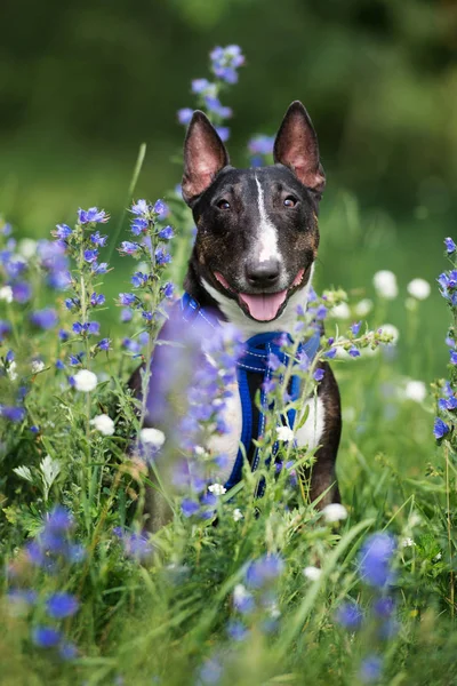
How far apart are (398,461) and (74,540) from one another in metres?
1.97

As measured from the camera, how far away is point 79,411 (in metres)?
2.86

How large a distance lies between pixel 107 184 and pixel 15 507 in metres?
10.6

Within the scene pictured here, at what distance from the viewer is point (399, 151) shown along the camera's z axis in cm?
1436

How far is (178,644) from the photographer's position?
2.30m

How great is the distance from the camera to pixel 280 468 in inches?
115

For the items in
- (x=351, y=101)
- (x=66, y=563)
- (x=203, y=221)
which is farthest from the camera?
(x=351, y=101)

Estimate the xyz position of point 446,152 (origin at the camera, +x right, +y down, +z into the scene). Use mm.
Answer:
(2998, -2621, 14102)

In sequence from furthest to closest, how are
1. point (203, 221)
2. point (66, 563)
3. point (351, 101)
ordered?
point (351, 101), point (203, 221), point (66, 563)

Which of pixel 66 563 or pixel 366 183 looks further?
pixel 366 183

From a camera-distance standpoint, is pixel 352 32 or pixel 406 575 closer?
pixel 406 575

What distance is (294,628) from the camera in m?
2.21

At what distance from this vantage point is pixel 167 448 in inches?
112

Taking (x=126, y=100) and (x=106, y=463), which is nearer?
(x=106, y=463)

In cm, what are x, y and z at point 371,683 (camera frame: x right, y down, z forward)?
(31, 73, 219)

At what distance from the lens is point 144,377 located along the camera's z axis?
9.06ft

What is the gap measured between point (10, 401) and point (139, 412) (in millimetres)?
700

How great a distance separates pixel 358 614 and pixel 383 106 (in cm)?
1159

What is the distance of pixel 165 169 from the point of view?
14430 mm

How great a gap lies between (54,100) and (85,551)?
13072mm

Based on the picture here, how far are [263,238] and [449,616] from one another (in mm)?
1248

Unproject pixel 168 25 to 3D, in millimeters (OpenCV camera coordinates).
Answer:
(-852, -4506, 14547)

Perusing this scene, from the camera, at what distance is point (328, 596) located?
274 cm
